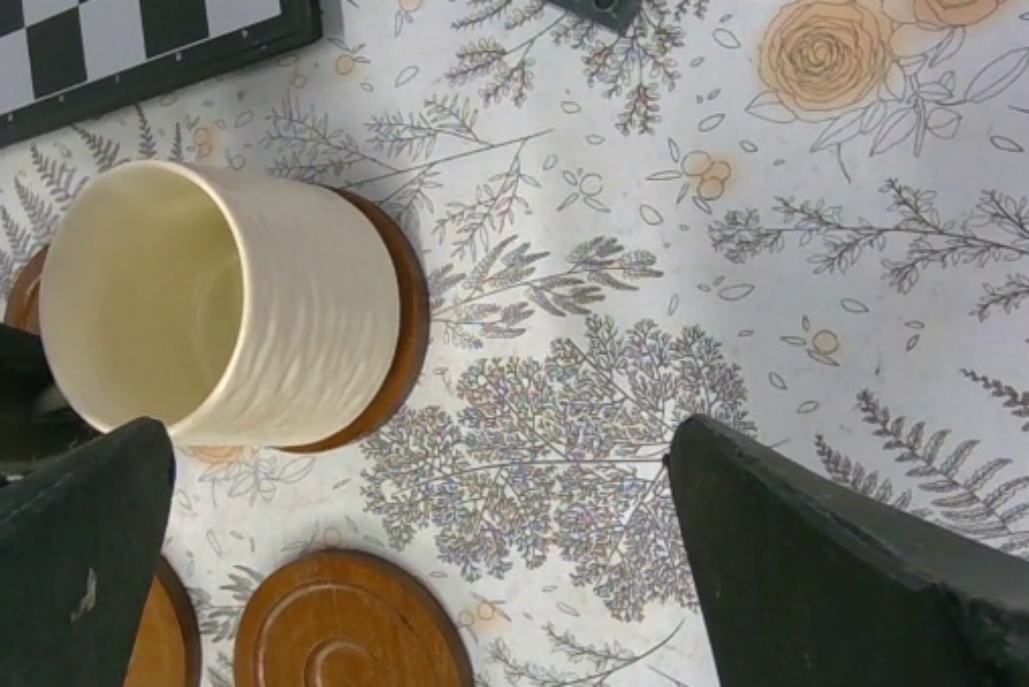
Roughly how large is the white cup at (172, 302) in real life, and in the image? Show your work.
Actual span ~ 12.4 cm
Edge pixels: (43, 284), (398, 334)
Apparent span = sqrt((398 - 43)**2 + (334 - 284)**2) = 359 px
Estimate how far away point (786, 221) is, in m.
0.28
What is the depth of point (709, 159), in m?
0.29
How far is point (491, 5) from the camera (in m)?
0.33
